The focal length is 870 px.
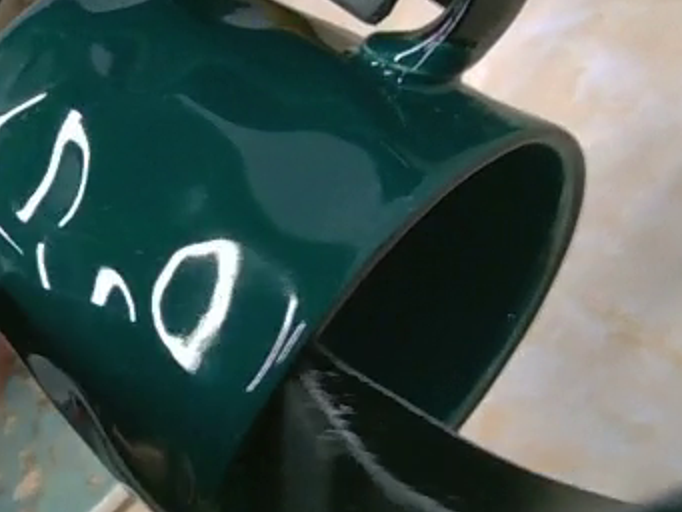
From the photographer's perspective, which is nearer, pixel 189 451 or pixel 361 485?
pixel 361 485

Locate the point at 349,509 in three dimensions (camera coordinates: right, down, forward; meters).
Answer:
(0.000, 0.022, 0.078)

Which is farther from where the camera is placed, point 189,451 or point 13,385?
point 13,385

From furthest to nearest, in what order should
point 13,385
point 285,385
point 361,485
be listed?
point 13,385
point 285,385
point 361,485

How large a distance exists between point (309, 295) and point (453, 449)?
0.088 feet

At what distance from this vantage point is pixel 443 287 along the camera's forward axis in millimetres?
162

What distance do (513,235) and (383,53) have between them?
43mm

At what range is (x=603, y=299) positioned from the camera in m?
0.246

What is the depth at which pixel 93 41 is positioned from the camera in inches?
5.04

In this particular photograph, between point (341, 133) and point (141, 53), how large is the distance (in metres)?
0.034

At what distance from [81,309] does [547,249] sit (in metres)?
0.075

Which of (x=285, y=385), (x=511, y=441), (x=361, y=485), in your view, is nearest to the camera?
(x=361, y=485)

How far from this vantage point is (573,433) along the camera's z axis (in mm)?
234

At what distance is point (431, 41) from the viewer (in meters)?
0.119

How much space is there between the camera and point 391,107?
11.7 cm

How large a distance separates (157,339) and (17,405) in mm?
298

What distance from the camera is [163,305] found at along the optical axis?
113 mm

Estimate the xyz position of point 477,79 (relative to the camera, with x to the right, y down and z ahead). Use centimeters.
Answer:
(4.4, -6.1, 30.8)

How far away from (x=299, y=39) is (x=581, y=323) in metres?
0.145

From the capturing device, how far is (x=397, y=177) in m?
0.111

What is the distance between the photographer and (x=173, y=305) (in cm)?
11.3

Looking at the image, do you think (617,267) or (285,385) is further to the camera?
(617,267)

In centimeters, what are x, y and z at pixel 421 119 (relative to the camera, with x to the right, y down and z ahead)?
(1.0, -1.8, 11.6)
